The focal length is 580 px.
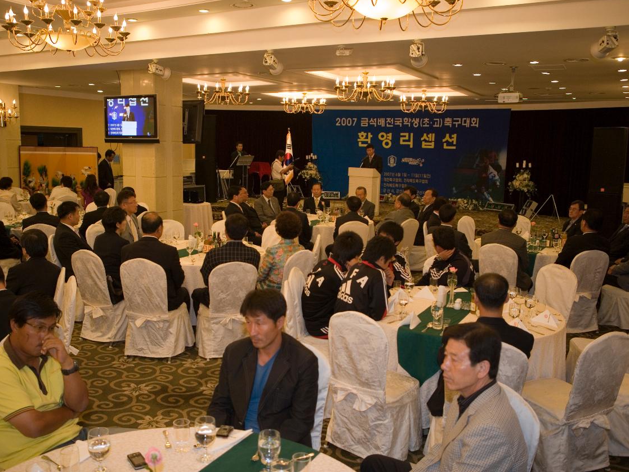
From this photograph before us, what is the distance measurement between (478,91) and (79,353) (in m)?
11.1

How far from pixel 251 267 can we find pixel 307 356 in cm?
237

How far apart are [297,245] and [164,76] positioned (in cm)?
532

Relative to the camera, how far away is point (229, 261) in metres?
5.26

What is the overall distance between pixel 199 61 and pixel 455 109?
11.4 metres

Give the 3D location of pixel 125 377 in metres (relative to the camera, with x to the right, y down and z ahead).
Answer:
(-1.67, 1.24, 5.04)

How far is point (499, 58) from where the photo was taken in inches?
322

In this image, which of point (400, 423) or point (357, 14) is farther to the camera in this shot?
point (357, 14)

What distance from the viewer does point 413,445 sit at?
12.7 feet

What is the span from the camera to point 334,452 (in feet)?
12.7

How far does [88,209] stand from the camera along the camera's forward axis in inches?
342

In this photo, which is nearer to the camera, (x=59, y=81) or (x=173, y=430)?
(x=173, y=430)

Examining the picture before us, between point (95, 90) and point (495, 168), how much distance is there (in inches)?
470

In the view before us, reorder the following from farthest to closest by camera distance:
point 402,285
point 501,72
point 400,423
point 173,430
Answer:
point 501,72, point 402,285, point 400,423, point 173,430

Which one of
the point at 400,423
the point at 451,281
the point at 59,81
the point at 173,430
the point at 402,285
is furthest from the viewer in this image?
the point at 59,81

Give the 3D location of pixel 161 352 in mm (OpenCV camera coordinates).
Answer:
(-1452, 1102, 5428)

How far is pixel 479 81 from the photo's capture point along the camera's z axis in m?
11.4

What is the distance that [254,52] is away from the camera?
8046 mm

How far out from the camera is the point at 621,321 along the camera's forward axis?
21.8 feet

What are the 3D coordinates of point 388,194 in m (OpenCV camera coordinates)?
(2.51, -1.40, 19.45)

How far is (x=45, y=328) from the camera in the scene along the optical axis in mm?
2620

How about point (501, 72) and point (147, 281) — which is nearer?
point (147, 281)

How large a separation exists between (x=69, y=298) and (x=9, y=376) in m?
1.97
